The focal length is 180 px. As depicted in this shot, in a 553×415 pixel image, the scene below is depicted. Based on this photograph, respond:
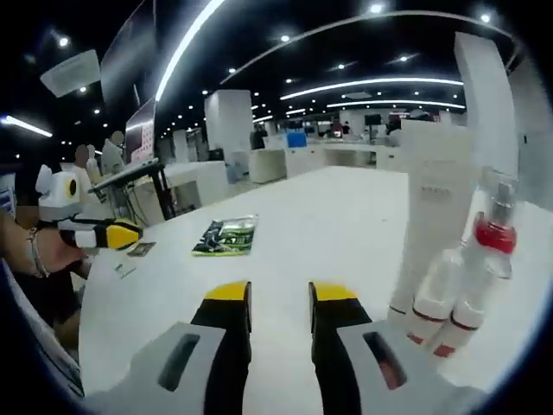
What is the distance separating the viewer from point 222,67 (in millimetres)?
2976

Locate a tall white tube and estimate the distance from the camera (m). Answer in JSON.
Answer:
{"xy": [434, 226], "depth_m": 0.084}

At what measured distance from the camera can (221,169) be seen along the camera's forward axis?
2.044m

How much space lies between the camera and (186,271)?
10.63 inches

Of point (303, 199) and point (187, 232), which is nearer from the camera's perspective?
point (187, 232)

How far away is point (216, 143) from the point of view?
429.7cm

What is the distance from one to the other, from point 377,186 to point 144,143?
34.68 inches

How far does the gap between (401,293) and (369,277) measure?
12.7cm

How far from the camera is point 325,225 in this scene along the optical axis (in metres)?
0.392

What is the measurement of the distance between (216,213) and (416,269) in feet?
1.600

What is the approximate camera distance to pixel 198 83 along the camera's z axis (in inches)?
133.24

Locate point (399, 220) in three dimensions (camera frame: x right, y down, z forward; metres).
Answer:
(0.282, 0.038, 0.362)

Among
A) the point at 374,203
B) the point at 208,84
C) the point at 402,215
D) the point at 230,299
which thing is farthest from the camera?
the point at 208,84

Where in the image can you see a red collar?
[492,232]

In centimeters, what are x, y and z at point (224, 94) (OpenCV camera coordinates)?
(-141.4, -279.7, 393.1)

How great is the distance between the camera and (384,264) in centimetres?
24.7

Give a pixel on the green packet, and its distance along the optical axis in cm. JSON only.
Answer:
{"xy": [225, 236], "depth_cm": 36.5}

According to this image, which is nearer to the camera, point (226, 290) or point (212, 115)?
point (226, 290)

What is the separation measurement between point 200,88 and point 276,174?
3.015m

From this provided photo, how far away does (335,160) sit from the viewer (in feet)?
8.796
